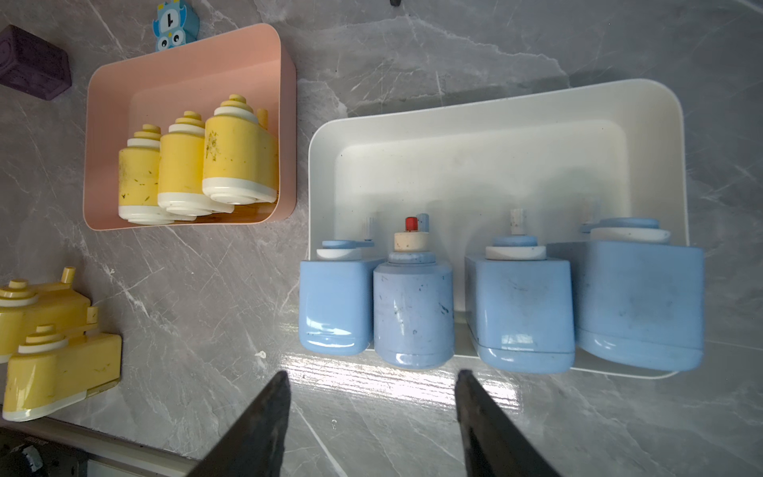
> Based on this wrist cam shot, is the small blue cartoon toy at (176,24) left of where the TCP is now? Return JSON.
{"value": true}
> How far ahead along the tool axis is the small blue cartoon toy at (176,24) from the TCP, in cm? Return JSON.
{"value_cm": 33.2}
